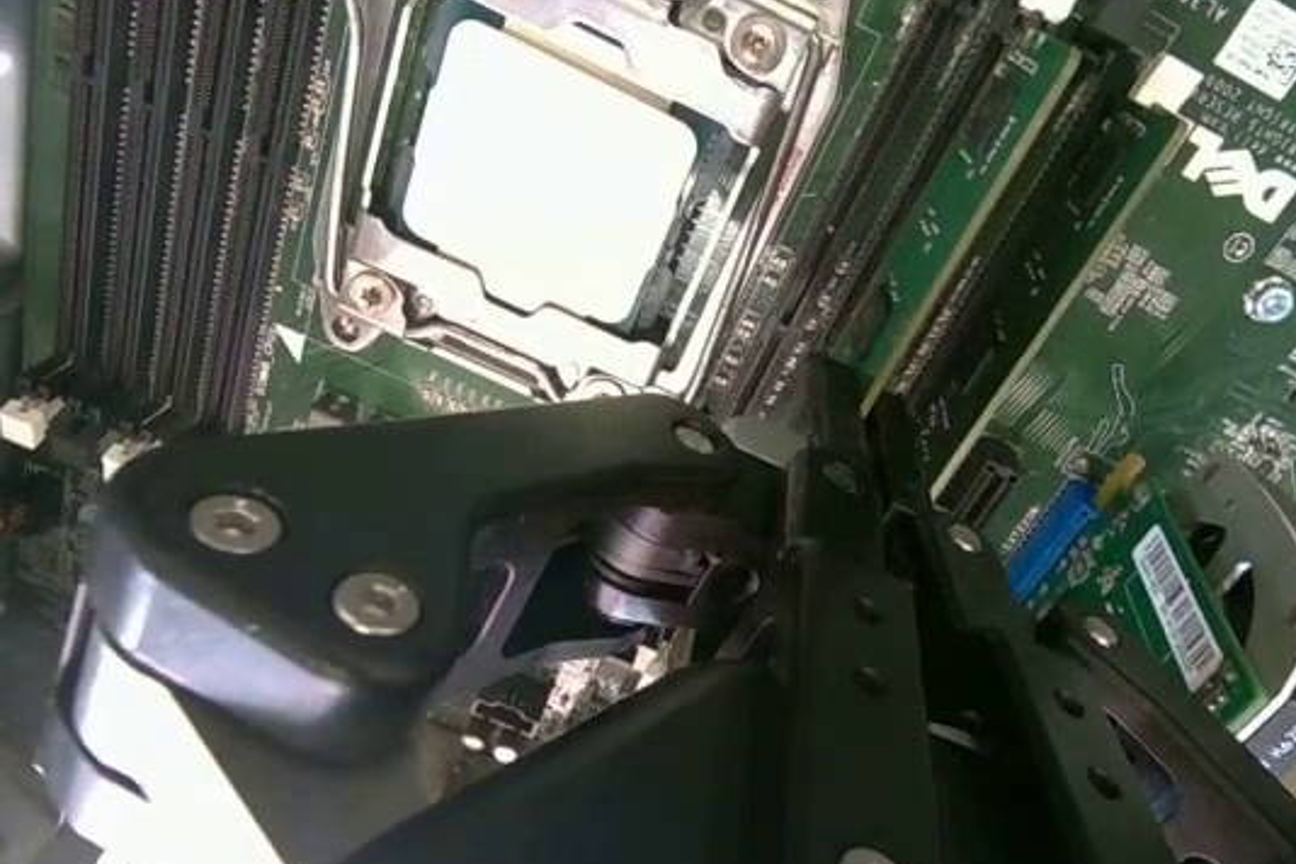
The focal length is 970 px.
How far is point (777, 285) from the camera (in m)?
0.172
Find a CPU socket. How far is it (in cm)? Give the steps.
Pixel: (600, 108)
Edges: (378, 90), (786, 198)
Size in the image = √((786 − 378)² + (198 − 90)²) = 422 px
Real size ≈ 7.0 cm
Distance from the camera = focal length × real size / size in the image = 970 × 7.0 / 422 = 16.1 cm
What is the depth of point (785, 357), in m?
0.179
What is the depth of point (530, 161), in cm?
15.9
